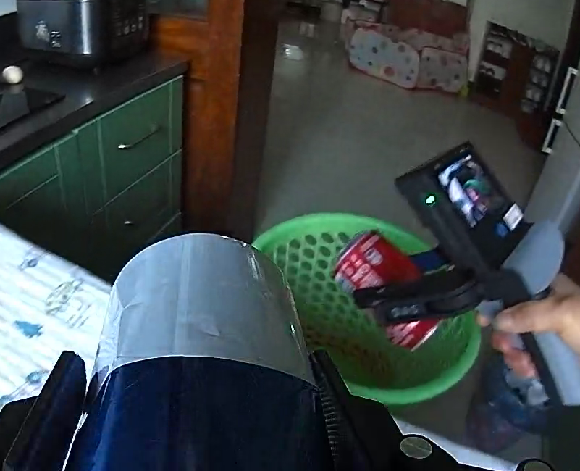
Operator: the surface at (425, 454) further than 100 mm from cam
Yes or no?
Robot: no
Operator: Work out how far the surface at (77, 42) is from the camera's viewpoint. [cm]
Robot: 85.3 cm
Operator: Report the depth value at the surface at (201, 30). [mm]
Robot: 1034 mm
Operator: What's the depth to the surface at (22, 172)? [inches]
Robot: 25.9 in
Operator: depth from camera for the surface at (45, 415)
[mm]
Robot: 74 mm
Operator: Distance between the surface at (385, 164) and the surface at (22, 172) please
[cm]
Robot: 209.8 cm
